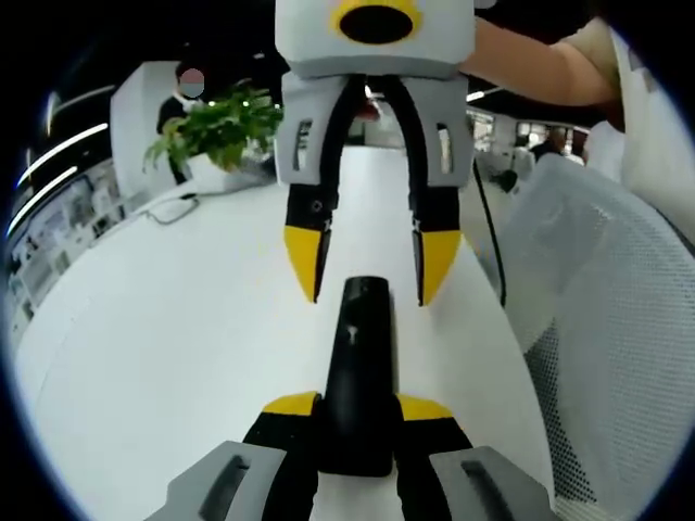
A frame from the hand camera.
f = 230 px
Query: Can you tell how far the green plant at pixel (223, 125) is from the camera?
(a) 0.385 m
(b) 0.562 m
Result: a
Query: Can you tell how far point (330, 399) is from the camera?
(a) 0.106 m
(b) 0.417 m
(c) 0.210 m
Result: a
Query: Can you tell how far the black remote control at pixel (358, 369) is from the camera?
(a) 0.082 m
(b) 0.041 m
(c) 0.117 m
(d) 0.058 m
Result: c
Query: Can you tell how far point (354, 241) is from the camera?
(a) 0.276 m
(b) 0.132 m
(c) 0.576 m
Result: a
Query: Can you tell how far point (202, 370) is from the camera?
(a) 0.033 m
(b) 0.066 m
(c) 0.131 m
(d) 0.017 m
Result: c
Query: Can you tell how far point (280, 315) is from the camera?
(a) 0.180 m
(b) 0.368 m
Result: a
